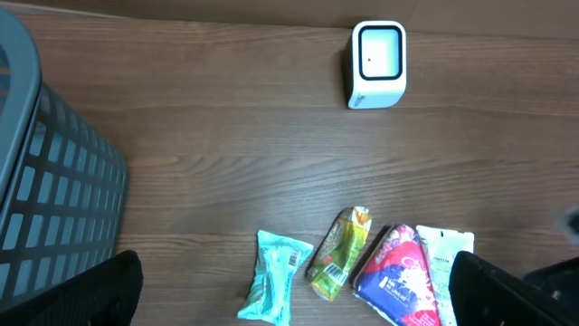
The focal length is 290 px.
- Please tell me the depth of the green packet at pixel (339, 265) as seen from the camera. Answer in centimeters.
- Approximately 40.7 cm.
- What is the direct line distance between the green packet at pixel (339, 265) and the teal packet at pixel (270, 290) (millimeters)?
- Approximately 103 mm.
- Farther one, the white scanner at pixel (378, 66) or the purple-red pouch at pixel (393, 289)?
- The white scanner.
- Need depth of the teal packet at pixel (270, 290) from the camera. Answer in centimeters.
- Approximately 41.3 cm.
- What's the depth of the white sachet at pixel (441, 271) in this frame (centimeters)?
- Approximately 44.4 cm.
